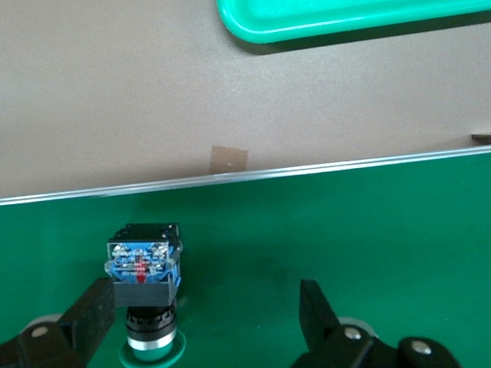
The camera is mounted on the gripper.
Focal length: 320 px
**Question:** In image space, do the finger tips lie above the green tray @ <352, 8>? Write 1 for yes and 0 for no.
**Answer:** 0.

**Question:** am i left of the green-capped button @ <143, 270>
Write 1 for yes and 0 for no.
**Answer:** 0

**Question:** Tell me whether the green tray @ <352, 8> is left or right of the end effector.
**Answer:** The green tray @ <352, 8>? right.

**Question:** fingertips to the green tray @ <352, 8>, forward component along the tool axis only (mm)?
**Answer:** Still 83 mm.

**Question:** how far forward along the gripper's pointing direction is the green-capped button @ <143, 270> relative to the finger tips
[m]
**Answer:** Close to 0.006 m.

